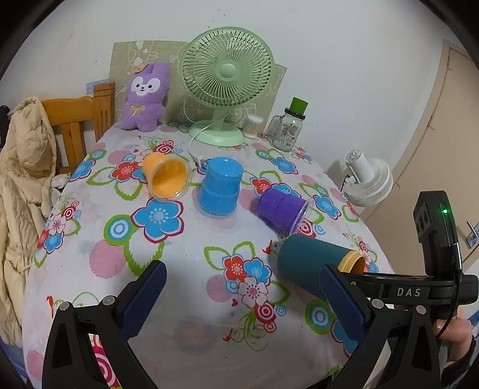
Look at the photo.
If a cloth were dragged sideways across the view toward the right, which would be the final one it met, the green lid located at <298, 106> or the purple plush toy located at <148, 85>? the green lid
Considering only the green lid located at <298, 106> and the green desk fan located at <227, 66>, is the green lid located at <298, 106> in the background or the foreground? the background
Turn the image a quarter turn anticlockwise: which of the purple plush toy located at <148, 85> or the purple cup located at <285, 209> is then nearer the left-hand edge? the purple plush toy
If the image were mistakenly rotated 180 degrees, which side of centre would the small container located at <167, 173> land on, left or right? right
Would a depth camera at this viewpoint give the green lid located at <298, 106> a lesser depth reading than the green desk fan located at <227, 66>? no
